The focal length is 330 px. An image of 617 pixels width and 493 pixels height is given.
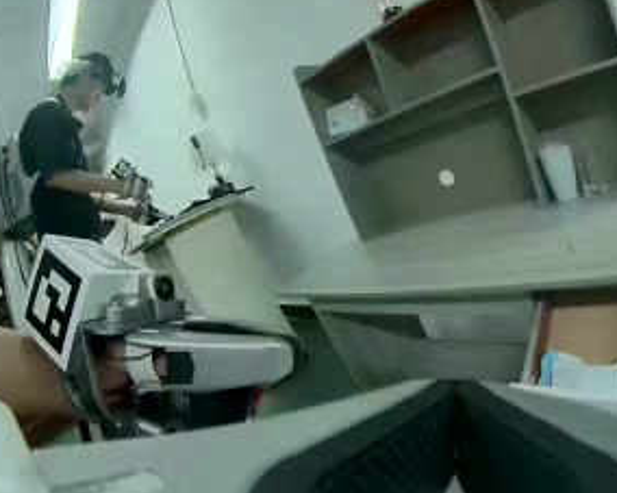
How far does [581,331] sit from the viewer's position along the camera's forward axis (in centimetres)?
39.3

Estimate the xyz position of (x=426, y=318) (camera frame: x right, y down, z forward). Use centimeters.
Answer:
(42.5, 27.9, 117.7)

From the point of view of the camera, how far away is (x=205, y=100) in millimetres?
1777

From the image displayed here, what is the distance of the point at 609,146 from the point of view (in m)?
0.502

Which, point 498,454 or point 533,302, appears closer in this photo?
point 498,454

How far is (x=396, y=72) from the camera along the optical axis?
0.812 meters

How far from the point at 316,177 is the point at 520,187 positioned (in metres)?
0.794

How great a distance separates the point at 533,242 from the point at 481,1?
531 mm

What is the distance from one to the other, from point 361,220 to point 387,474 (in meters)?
1.052

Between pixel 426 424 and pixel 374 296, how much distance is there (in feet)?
1.889

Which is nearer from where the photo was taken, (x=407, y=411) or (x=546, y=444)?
(x=546, y=444)

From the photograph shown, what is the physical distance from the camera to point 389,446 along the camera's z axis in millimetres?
76

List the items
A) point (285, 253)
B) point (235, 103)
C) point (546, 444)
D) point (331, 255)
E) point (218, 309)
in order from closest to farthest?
point (546, 444) → point (331, 255) → point (218, 309) → point (235, 103) → point (285, 253)

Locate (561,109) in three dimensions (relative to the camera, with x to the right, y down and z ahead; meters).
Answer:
(0.559, -0.325, 0.559)

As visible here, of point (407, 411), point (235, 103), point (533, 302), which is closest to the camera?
point (407, 411)

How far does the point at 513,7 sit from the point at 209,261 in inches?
52.77

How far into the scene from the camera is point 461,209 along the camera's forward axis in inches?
35.39

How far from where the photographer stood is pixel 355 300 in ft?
2.482

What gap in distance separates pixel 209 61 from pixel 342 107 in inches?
39.62

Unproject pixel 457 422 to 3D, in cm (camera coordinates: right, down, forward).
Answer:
(4.5, 6.1, 9.7)

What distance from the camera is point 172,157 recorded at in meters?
2.397

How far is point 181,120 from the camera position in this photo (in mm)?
2085

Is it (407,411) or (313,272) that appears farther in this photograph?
(313,272)
